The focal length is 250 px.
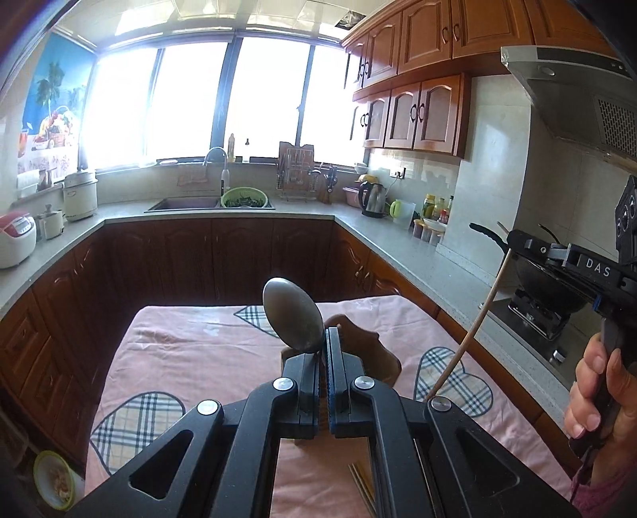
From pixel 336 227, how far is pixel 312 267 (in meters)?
0.280

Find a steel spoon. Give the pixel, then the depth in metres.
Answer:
[292,314], 0.105 metres

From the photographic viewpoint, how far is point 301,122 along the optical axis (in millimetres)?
1645

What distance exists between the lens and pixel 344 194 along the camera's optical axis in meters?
1.950

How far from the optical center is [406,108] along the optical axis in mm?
1248

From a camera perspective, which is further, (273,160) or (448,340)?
(273,160)

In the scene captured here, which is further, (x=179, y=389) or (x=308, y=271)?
(x=308, y=271)

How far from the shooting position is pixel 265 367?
0.465 meters

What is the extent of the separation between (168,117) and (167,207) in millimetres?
765

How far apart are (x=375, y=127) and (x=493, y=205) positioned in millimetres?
1158

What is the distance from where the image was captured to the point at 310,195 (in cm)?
188.5

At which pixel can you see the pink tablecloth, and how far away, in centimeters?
[198,350], 47.0 centimeters

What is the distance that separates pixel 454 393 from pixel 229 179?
6.239 ft

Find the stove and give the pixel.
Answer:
[539, 318]

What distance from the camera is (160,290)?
1.290 metres

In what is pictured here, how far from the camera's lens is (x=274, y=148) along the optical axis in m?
1.704

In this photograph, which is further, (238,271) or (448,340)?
(238,271)

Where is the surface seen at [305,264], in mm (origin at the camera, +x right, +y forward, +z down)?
(-85, 1378, -50)

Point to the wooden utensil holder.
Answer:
[376,352]

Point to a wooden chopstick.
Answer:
(469, 338)

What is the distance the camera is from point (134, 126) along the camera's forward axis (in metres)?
1.353

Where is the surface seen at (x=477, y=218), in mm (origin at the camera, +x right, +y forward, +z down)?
(702, 943, -250)

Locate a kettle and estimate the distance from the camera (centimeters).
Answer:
[374, 199], 165.9 centimeters
